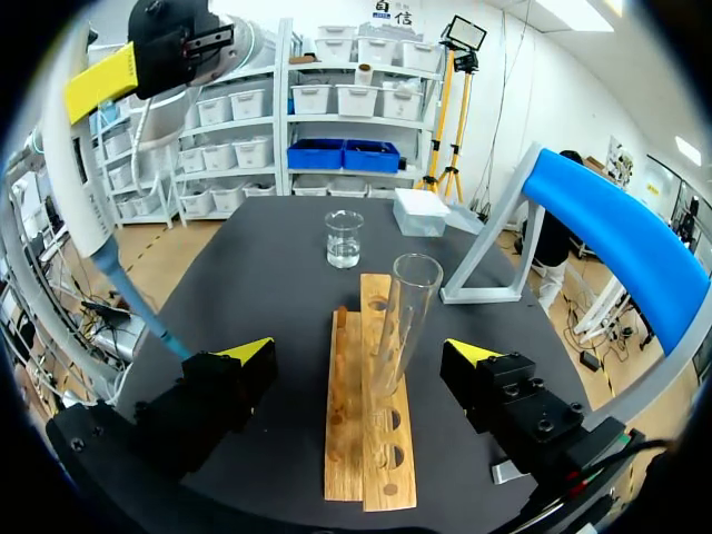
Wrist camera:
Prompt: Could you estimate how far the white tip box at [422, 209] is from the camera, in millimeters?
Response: Roughly 486 millimeters from the viewpoint.

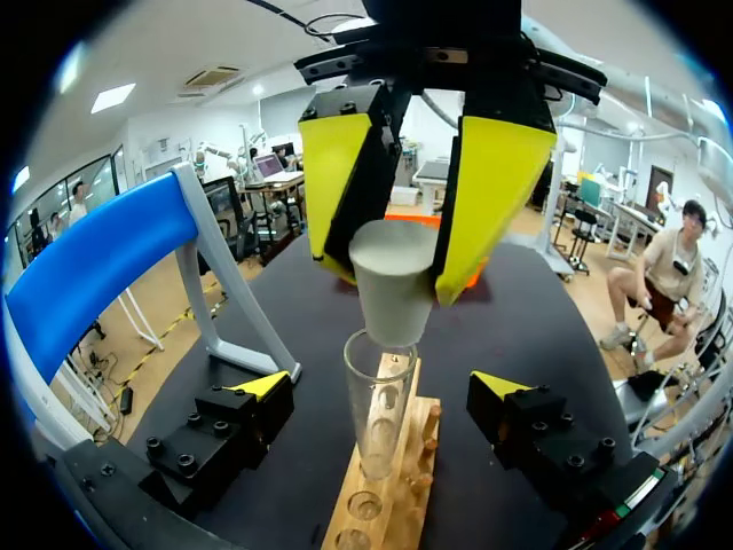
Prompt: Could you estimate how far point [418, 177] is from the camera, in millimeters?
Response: Roughly 1585 millimeters from the viewpoint.

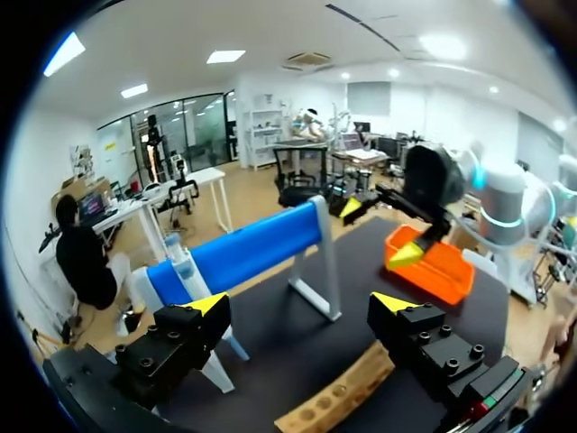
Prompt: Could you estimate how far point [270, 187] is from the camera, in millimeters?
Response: Roughly 3365 millimeters from the viewpoint.

